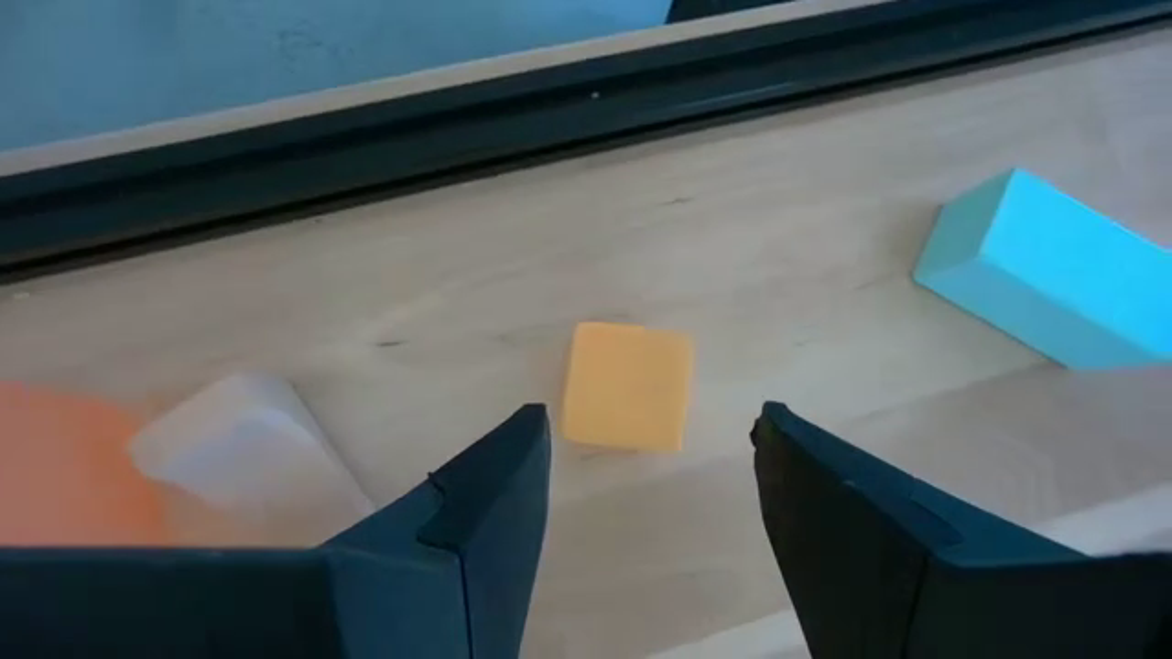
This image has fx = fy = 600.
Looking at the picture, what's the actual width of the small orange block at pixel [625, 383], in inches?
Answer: I'd say 1.2 inches.
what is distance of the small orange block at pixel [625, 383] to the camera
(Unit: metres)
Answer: About 0.148 metres from the camera.
